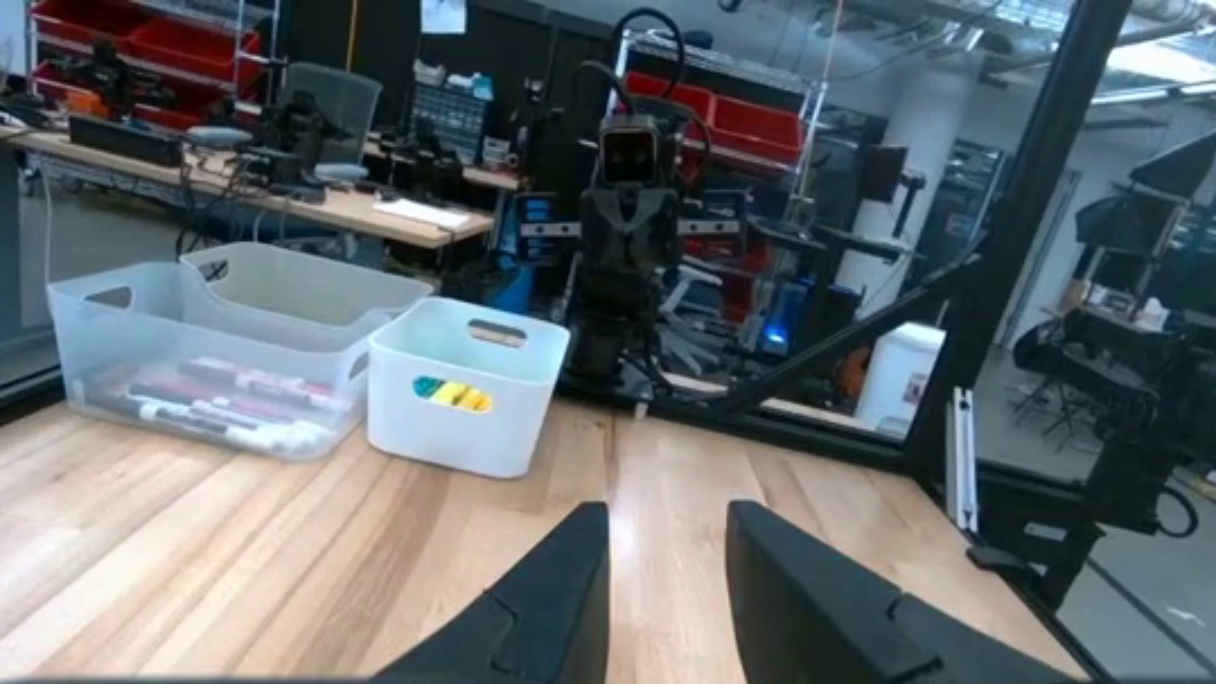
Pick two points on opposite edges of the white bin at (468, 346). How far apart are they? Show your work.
True size ≈ 12.7 cm
Edges: (371, 364), (547, 406)
Size in the image = √((547 - 371)² + (406 - 364)²) = 181 px
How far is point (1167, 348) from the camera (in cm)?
78.0
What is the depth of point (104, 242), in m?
3.348
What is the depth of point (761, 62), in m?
4.382
